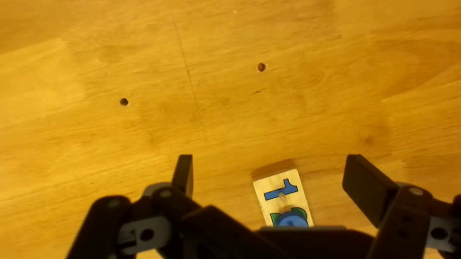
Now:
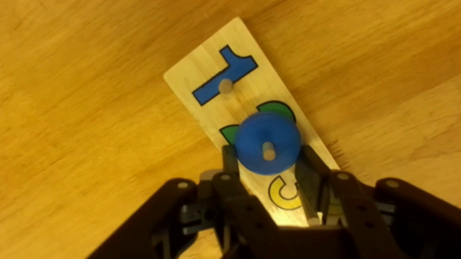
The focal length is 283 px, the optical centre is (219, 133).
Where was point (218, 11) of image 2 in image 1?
[287, 166]
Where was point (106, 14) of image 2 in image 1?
[235, 151]
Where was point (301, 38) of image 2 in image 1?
[319, 188]
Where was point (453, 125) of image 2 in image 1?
hidden
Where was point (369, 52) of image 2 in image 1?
[345, 203]
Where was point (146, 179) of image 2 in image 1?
hidden
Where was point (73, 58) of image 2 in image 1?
[209, 163]
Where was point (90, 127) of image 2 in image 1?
[201, 197]
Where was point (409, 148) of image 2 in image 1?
hidden
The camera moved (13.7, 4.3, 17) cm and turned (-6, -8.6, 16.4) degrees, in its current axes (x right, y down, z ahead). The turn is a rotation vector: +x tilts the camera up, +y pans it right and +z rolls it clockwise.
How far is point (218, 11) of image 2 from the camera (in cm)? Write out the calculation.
Same point in image 1: (287, 166)
Lens distortion: small
With the camera's turn undone = (287, 166) rotated by (6, 8.6, -16.4) degrees = (336, 110)
Disparity in x = 336 - 218 = 118 px
Pixels from centre = 336 - 219 = 117 px
Depth = (focal length · move right - pixels from centre · move ahead) / disparity = (283 · 13.7 - 117 · 17) / 118 = (3877.1 - 1989) / 118 = 1888.1 / 118 = 16.0 cm
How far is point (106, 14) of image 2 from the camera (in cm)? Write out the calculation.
Same point in image 1: (235, 151)
Lens distortion: small
With the camera's turn undone = (235, 151) rotated by (6, 8.6, -16.4) degrees = (278, 110)
Disparity in x = 278 - 106 = 172 px
Pixels from centre = 278 - 219 = 59 px
Depth = (focal length · move right - pixels from centre · move ahead) / disparity = (283 · 13.7 - 59 · 17) / 172 = (3877.1 - 1003) / 172 = 2874.1 / 172 = 16.7 cm
